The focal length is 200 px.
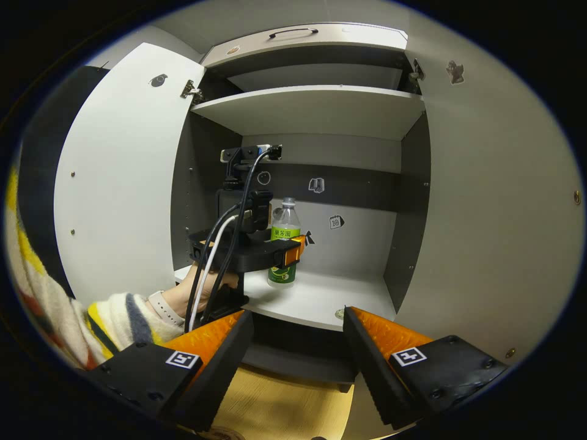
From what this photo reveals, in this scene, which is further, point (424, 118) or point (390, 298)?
point (390, 298)

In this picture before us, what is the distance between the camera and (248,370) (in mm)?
403

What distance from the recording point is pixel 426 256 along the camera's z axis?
0.207m

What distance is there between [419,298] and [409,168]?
31.6 centimetres

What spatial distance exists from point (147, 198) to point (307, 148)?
43.1 centimetres

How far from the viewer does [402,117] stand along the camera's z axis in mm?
317

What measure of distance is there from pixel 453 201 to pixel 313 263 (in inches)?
16.77

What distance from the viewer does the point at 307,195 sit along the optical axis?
0.527 meters

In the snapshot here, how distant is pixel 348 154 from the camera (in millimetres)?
491

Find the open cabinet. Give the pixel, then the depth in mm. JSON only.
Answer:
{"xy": [416, 201], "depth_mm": 319}

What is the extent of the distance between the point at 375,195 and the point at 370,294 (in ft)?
0.915

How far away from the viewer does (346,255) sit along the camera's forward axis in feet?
1.671

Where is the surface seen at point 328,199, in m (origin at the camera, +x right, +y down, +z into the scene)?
(0.092, -0.062, 0.512)

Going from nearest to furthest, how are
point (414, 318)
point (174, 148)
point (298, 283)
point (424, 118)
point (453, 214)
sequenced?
1. point (453, 214)
2. point (414, 318)
3. point (424, 118)
4. point (174, 148)
5. point (298, 283)

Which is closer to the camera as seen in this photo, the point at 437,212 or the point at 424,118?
the point at 437,212

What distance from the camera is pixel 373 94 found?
0.260 meters

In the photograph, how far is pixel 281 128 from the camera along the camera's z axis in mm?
498

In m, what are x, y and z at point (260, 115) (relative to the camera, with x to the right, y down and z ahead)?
(-0.081, -0.293, 0.417)
